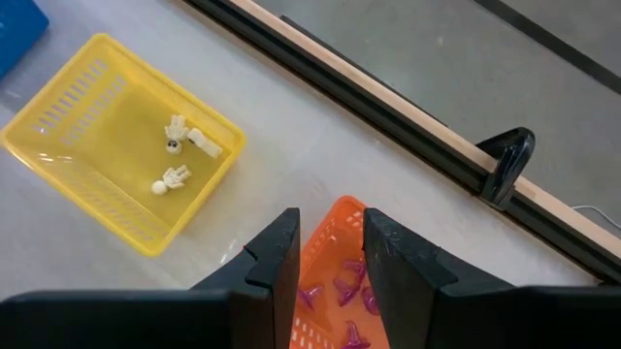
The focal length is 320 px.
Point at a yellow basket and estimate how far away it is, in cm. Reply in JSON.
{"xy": [58, 159], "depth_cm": 25.7}
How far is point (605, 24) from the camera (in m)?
1.353
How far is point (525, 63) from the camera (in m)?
1.292
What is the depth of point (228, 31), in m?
0.316
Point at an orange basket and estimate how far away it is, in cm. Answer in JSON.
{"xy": [334, 290], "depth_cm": 27.1}
